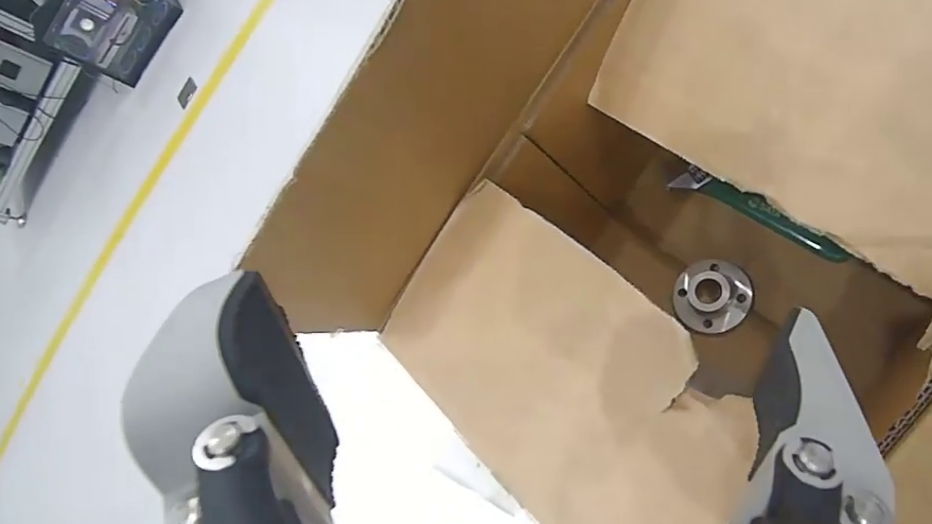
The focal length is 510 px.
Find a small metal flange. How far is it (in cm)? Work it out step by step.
Pixel: (711, 294)
Edge pixels: (672, 298), (753, 298)
Span in the image = 753 - 672 = 81 px
True span ~ 5.7 cm
Depth = focal length * true span / span in the image = 510 * 5.7 / 81 = 35.9 cm
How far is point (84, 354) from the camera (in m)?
2.116
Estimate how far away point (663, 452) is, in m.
0.222
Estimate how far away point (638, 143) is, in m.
0.406
